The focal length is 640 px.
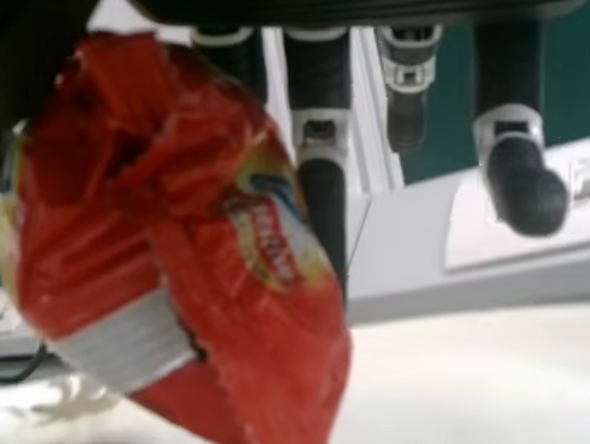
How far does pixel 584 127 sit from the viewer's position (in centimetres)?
40.9

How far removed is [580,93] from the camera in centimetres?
41.0

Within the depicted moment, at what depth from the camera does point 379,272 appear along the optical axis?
1.361ft

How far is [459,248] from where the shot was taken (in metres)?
0.383

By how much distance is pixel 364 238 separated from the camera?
1.489 feet

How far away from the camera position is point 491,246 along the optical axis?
369 millimetres

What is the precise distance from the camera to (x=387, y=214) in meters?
0.457

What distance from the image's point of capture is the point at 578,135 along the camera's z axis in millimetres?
411

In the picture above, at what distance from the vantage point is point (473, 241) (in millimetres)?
382

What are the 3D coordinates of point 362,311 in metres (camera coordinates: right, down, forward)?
(0.042, 0.058, 0.407)
